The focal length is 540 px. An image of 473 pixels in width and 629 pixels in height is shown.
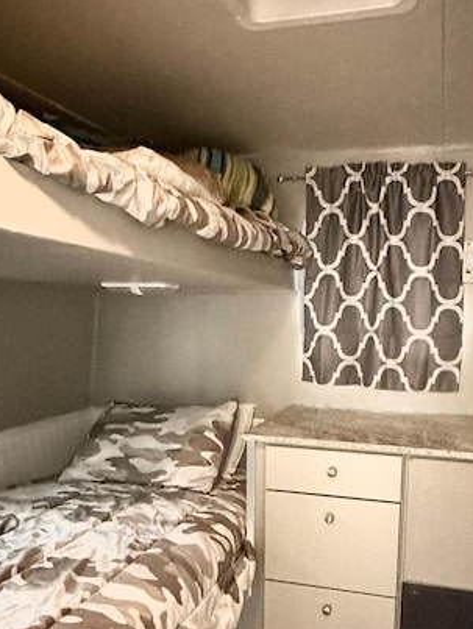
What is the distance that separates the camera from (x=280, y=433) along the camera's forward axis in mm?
2095

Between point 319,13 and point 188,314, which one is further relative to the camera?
point 188,314

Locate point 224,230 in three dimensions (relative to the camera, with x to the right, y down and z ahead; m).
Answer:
(-0.02, -0.26, 1.86)

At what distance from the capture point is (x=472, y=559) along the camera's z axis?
180cm

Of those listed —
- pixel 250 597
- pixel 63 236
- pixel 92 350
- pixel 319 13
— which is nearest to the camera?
pixel 63 236

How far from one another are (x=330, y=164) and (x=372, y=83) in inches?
31.2

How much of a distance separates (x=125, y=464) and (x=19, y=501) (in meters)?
0.44

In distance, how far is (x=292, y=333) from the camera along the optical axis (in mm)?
2755

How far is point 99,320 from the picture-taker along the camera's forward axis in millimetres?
3186

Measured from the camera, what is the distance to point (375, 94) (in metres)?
1.98

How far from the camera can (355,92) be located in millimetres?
1984

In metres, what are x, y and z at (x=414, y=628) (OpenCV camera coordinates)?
(0.68, 1.21, 1.87)

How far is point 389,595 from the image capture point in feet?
6.29

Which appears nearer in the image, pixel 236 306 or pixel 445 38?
pixel 445 38

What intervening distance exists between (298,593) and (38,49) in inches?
81.9

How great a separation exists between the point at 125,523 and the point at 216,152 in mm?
1538

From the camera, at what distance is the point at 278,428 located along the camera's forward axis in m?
2.17

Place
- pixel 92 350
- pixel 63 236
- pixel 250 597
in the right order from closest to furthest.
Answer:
1. pixel 63 236
2. pixel 250 597
3. pixel 92 350

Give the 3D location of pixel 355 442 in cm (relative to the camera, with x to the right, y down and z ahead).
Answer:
(45, 49, 196)

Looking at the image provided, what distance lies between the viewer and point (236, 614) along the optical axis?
1.77 meters

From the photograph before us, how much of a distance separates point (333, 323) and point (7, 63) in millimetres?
1587

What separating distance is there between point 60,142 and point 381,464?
1.46 metres

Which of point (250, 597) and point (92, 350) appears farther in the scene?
point (92, 350)
